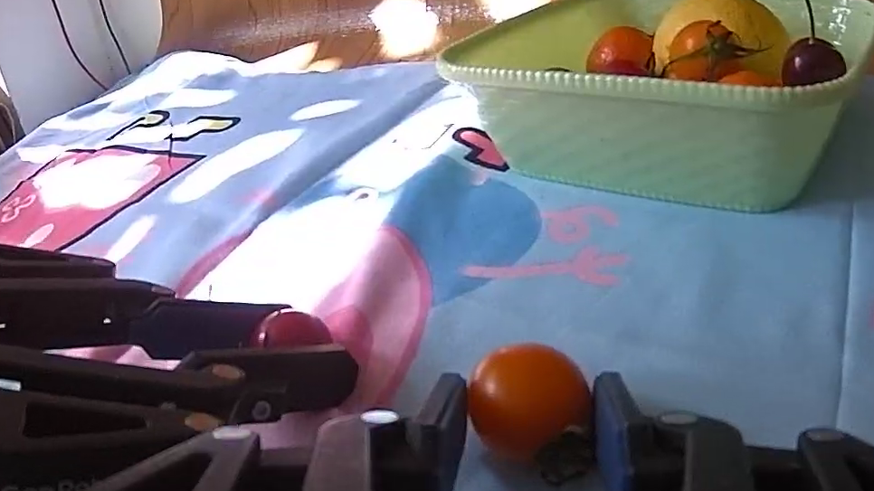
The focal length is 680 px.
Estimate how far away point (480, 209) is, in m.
0.266
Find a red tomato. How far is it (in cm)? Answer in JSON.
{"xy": [289, 329], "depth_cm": 18.2}
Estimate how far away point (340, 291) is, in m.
0.230
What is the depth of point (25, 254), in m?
0.166
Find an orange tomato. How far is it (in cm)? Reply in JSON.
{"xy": [529, 398], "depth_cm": 13.4}
